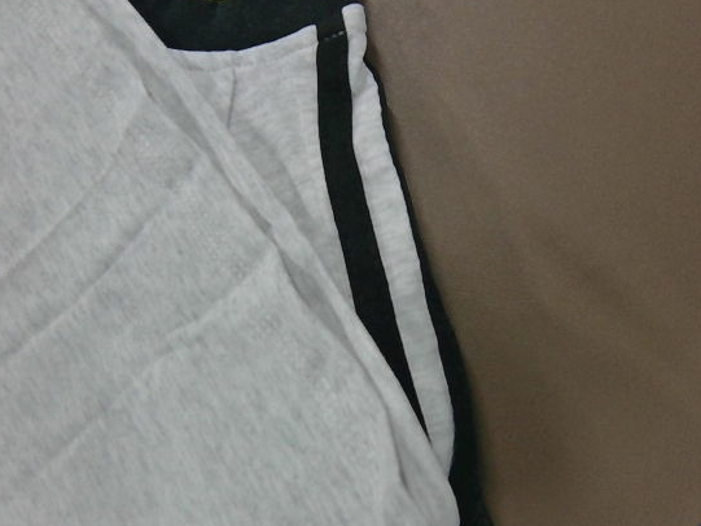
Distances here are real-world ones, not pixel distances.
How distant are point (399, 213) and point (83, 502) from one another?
0.148 meters

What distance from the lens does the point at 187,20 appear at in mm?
216

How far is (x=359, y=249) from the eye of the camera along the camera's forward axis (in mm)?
197

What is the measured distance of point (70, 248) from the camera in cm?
22.0

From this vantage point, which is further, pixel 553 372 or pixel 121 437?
pixel 121 437

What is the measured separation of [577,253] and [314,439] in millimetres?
102

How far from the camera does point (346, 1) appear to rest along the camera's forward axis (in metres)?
0.207

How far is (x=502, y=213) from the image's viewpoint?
0.623ft

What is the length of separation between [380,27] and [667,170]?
0.339 ft

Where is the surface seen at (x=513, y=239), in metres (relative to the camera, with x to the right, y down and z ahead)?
(0.052, -0.008, 0.188)

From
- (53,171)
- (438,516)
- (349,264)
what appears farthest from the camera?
(53,171)

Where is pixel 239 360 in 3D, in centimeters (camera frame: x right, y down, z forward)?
(-3.7, 3.3, 20.0)

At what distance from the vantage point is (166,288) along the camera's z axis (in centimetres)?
20.9

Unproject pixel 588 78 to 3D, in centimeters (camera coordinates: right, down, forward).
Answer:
(7.5, -5.8, 18.8)

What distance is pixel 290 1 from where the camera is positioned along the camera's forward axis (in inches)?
8.26

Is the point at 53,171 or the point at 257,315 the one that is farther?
the point at 53,171

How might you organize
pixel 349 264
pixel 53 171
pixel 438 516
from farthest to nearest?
pixel 53 171 > pixel 349 264 > pixel 438 516

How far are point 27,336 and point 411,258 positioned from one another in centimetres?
14.3

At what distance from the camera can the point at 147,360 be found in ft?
0.684

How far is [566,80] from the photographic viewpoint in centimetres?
18.9

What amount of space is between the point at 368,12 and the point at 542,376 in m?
0.133

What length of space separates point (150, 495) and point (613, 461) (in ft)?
0.492

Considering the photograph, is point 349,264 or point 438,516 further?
point 349,264
